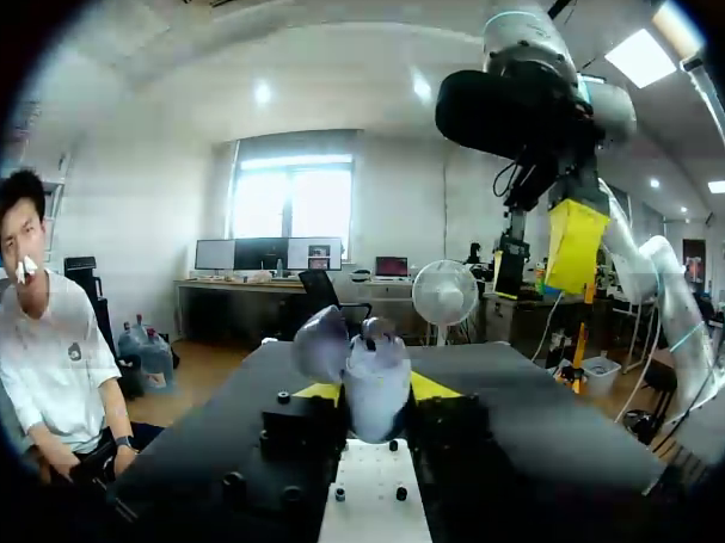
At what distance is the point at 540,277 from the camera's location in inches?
56.39

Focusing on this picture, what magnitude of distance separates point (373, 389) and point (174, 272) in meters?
3.000

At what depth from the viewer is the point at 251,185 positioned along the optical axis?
9.641 feet

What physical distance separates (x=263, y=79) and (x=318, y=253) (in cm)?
187.9

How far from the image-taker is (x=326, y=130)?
2.801 metres

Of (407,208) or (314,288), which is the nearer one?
(314,288)

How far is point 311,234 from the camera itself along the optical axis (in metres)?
2.913

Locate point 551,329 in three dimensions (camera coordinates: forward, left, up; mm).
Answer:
(1325, -1280, -392)

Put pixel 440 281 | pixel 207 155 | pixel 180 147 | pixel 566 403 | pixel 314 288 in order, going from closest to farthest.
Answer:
pixel 566 403
pixel 440 281
pixel 314 288
pixel 180 147
pixel 207 155

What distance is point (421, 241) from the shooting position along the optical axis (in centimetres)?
278.5

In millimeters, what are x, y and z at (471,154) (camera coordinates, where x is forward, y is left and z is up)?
(2687, -1335, 1477)

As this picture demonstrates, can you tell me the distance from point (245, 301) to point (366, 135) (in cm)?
250.7

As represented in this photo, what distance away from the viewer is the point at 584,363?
0.694 metres

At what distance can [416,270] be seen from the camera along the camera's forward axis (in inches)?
107.57

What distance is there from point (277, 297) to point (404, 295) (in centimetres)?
145.7

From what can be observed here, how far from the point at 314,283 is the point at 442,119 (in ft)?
5.920

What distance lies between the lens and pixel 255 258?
2.550 meters

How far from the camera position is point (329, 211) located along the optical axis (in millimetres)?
2895

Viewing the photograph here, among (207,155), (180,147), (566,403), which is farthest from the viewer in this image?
(207,155)

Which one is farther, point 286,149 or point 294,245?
point 286,149

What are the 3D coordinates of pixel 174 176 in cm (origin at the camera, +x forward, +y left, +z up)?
(205.7, 208.3, 106.4)

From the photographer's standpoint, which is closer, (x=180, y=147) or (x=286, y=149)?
(x=180, y=147)

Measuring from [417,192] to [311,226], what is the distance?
1.305 m
